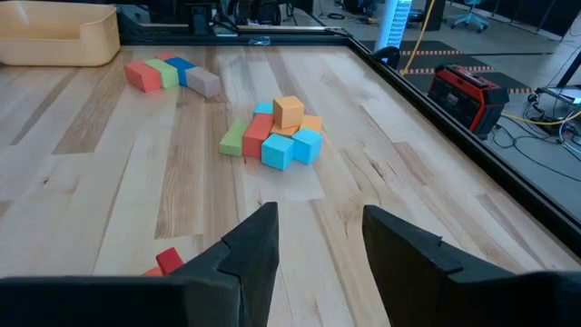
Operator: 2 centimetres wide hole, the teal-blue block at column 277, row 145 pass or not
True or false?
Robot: False.
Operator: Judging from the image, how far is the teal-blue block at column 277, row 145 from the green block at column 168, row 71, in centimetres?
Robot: 28.0 centimetres.
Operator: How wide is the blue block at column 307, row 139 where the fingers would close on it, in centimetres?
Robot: 3.3 centimetres.
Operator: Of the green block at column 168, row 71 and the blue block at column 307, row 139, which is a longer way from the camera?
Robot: The green block.
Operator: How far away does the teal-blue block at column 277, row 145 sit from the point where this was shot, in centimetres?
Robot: 34.6 centimetres.
